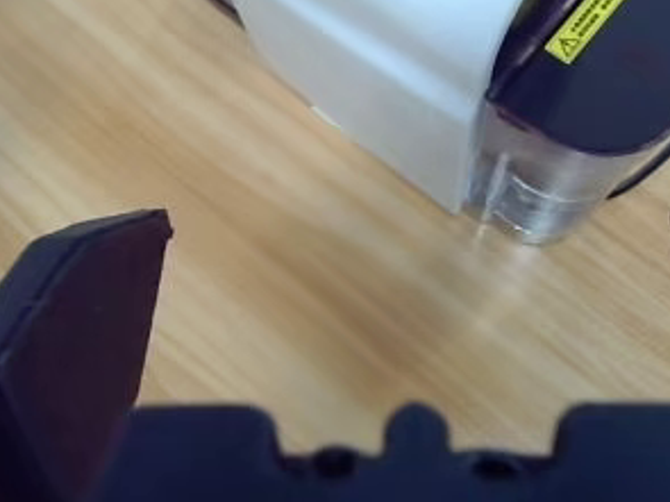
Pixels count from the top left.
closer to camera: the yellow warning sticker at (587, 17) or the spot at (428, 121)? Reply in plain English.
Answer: Out of the yellow warning sticker at (587, 17) and the spot at (428, 121), closest to the camera is the yellow warning sticker at (587, 17).
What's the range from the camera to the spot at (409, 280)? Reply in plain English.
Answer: The spot at (409, 280) lies at roughly 42.5 cm from the camera.
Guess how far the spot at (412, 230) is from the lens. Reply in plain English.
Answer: The spot at (412, 230) is at a depth of 43.2 cm.
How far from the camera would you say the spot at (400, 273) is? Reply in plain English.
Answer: The camera's distance to the spot at (400, 273) comes out to 42.6 cm.
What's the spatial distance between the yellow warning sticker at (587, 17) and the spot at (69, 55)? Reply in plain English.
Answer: The yellow warning sticker at (587, 17) and the spot at (69, 55) sit about 36.6 cm from each other.
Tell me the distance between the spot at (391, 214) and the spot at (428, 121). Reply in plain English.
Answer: The distance of the spot at (391, 214) from the spot at (428, 121) is about 12.1 cm.
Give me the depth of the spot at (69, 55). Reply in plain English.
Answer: In camera coordinates, the spot at (69, 55) has a depth of 49.3 cm.
